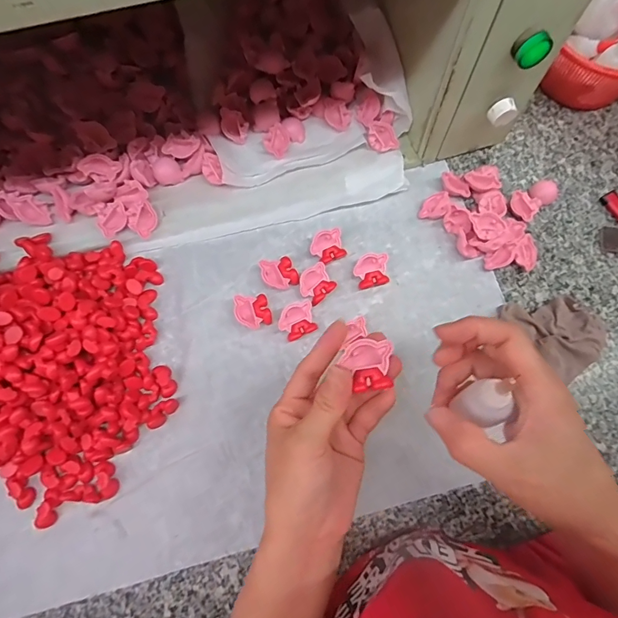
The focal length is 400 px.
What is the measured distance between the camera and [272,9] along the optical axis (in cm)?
46.9

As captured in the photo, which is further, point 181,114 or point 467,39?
point 181,114

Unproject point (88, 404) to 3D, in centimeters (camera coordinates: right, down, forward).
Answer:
(-19.2, 8.4, 35.7)

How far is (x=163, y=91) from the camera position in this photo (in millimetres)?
430

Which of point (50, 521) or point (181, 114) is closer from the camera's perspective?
point (50, 521)

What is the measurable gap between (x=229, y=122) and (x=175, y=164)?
75mm

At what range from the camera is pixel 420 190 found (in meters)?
0.44

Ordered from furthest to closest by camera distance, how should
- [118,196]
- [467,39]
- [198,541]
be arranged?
[118,196]
[198,541]
[467,39]

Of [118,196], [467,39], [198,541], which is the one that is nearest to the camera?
[467,39]

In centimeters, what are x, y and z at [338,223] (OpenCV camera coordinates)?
(3.4, -9.4, 43.2)

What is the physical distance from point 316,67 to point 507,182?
0.25 metres

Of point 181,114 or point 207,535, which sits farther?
point 181,114

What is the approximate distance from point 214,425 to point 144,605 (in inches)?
5.89

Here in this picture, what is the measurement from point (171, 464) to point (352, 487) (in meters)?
0.18

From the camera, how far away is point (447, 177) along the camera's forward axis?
0.43 metres

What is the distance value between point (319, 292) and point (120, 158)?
0.25 metres

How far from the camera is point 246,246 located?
0.43 m

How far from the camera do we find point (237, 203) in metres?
0.43

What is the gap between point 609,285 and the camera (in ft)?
1.34

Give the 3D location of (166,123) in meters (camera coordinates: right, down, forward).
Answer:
(-0.151, -0.200, 0.436)

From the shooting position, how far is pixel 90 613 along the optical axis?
1.087ft

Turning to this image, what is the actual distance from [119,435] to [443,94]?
426mm

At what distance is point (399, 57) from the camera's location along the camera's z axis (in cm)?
41.3
